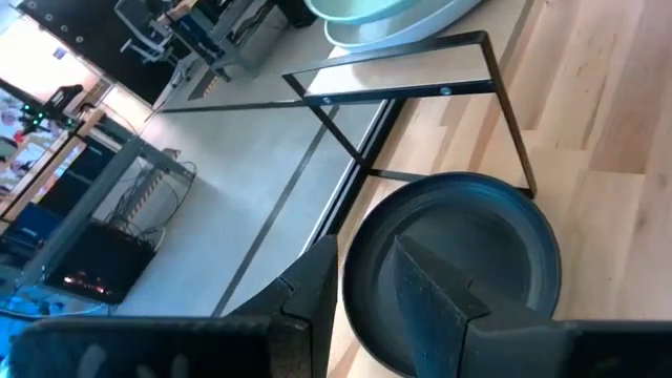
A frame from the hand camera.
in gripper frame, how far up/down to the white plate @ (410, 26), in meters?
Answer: up: 0.084 meters
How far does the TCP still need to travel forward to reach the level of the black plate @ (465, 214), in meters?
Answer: about 0.214 meters
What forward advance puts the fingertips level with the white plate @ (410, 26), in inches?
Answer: about 7.0 inches
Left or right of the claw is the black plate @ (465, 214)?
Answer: right
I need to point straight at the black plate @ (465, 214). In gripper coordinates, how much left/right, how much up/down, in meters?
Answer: right: 0.116 meters / down: 0.081 meters
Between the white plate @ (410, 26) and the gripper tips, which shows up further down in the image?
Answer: the gripper tips
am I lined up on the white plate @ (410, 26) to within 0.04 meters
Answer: nope
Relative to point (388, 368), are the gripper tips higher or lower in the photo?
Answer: higher
